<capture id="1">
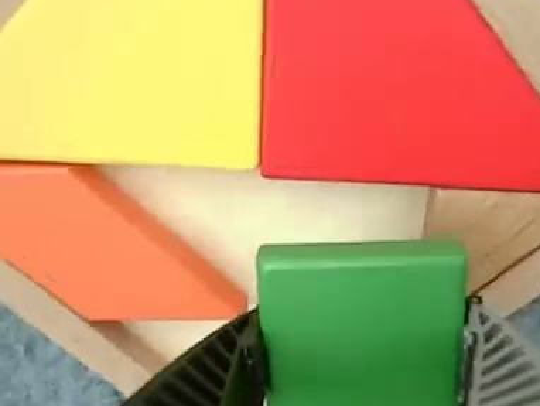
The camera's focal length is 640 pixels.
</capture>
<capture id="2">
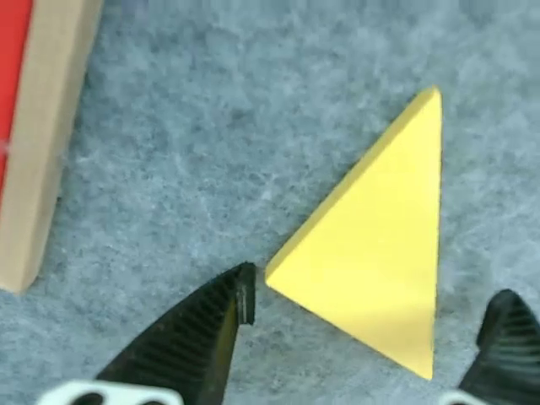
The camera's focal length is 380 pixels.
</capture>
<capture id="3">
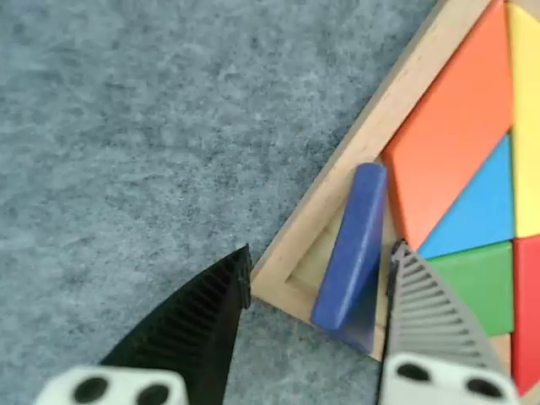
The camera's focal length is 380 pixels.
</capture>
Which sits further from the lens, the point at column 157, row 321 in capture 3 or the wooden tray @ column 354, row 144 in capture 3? the wooden tray @ column 354, row 144 in capture 3
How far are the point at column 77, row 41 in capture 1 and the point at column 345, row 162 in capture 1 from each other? 0.053 m
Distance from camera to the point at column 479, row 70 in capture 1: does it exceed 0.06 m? yes
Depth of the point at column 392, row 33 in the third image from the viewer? 0.111 m
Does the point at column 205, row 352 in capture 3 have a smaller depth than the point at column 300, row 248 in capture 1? yes
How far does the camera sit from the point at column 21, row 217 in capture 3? 0.127 m
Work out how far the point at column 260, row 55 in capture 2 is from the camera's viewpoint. 0.091 m
